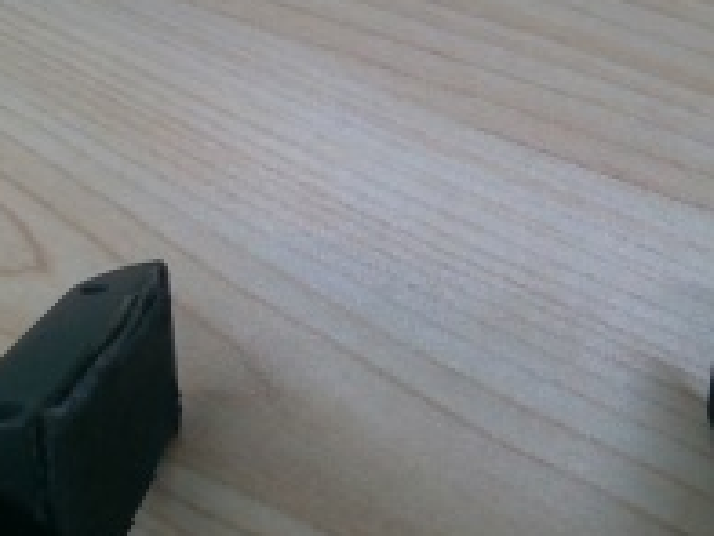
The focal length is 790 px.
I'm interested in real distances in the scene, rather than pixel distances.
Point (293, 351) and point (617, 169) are 6 cm apart.
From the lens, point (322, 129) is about 13 cm away.
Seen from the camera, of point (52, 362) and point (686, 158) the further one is point (686, 158).
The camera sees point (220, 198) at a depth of 13 cm.
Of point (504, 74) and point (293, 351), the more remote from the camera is point (504, 74).
